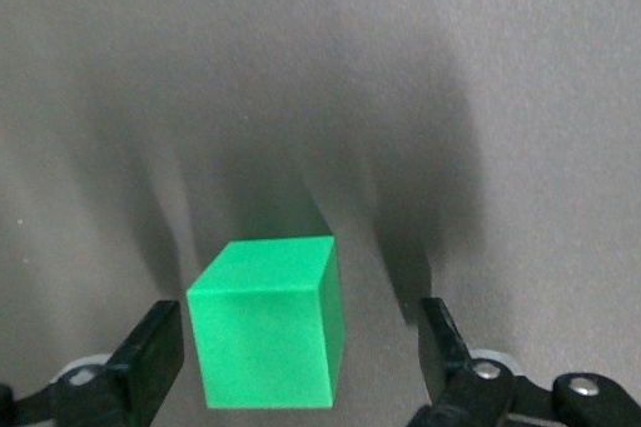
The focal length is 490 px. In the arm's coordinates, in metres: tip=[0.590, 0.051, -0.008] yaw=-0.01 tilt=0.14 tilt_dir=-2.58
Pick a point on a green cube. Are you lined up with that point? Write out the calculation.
Green cube: pixel (266, 324)
Going straight down, the gripper lands at: (301, 337)
Gap right in the picture ≈ -0.001 m
Gap up in the picture ≈ 0.026 m
Picture right, in the arm's axes = (cos(yaw), sin(yaw)) = (cos(-0.01), sin(-0.01)) = (1.000, -0.010)
Picture up, in the arm's axes = (-sin(yaw), cos(yaw)) = (0.010, 1.000)
Move = gap right * picture right + gap up * picture up = -0.001 * (1.000, -0.010) + 0.026 * (0.010, 1.000) = (-0.001, 0.026) m
New position = tip + move = (0.590, 0.051) + (-0.001, 0.026) = (0.589, 0.077) m
Length of the move = sqrt((-0.001)^2 + 0.026^2) = 0.026 m
Lined up (within 0.02 m)? 0.026 >= 0.02, so no
